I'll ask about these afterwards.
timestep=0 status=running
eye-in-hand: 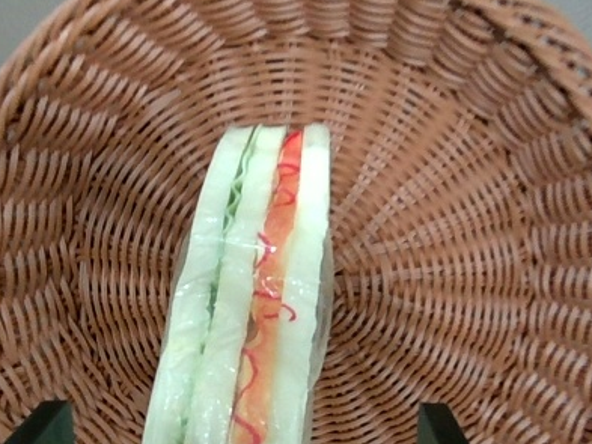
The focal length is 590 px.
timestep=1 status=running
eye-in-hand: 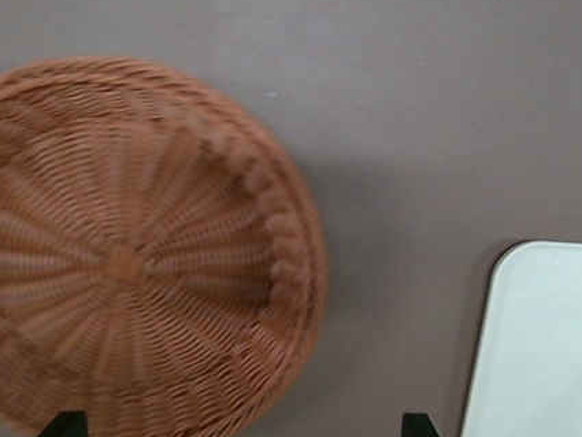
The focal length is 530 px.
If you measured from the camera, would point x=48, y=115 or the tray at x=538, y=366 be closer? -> Point x=48, y=115 is nearer.
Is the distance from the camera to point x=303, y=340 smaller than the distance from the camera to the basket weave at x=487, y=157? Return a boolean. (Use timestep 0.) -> True
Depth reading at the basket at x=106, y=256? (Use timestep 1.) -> Roughly 40.1 cm from the viewpoint.
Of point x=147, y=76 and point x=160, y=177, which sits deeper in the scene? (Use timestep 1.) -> point x=160, y=177
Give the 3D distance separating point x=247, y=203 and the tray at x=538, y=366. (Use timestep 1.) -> ~28.8 cm
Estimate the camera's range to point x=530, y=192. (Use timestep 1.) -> About 41.6 cm.
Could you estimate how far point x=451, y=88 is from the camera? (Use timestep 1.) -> Looks like 39.5 cm.
